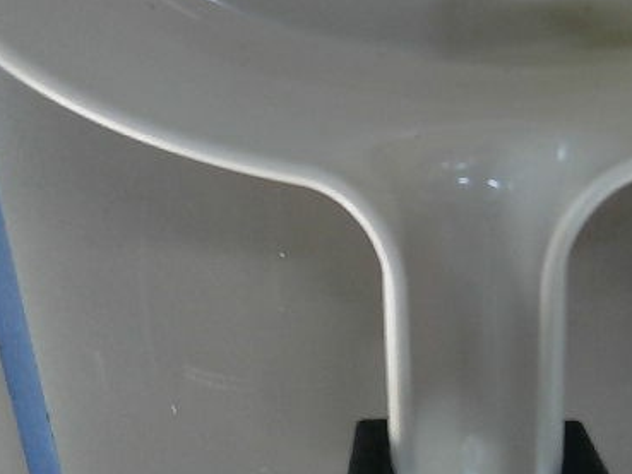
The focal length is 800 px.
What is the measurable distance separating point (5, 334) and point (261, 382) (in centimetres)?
7.0

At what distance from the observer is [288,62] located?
0.181m

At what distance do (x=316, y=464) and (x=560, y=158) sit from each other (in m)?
0.126

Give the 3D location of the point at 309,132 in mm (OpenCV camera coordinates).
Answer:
(-1, -20, 159)

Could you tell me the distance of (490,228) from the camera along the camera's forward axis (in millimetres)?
150

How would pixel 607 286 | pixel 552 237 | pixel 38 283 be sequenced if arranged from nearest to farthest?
pixel 552 237 < pixel 607 286 < pixel 38 283

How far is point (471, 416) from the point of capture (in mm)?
151

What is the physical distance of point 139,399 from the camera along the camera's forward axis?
23.1 centimetres

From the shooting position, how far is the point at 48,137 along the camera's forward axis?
8.15 inches

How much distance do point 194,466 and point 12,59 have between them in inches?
5.27

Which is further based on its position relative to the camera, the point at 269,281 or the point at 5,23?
the point at 269,281

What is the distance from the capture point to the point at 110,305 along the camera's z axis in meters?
0.221

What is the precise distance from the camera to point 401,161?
155 mm

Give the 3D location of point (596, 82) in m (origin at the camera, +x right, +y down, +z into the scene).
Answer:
(0.058, -0.032, 0.162)

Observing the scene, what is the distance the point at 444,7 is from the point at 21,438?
0.170 m

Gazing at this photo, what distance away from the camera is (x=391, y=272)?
148 millimetres

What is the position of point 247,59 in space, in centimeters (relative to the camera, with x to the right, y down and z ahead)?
(-1.4, -3.8, 17.9)

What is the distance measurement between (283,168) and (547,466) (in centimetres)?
7.3

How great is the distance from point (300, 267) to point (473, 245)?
2.68 inches

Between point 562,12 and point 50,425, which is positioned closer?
point 562,12

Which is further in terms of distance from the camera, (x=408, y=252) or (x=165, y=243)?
(x=165, y=243)

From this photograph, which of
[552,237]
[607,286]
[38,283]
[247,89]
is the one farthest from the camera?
[38,283]

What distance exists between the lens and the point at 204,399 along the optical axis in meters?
0.228
